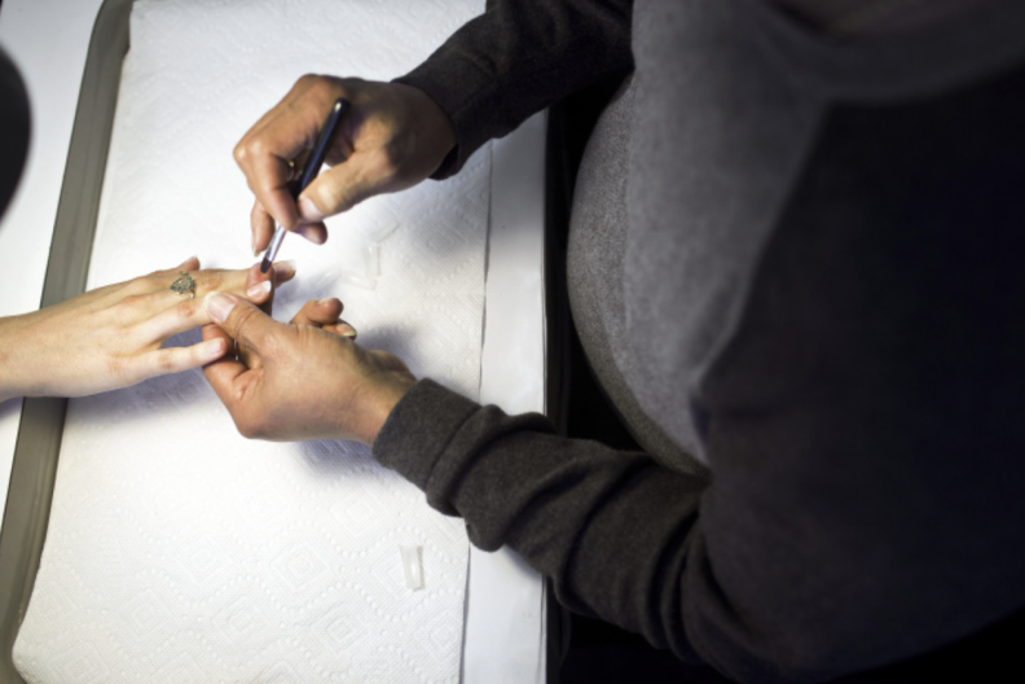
1. Quick check: width of the manicure tool? Use cm. Answer in JSON.
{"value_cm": 0.9}
2. what depth is the manicure tool at
Use cm. Answer in JSON.
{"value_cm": 49.2}
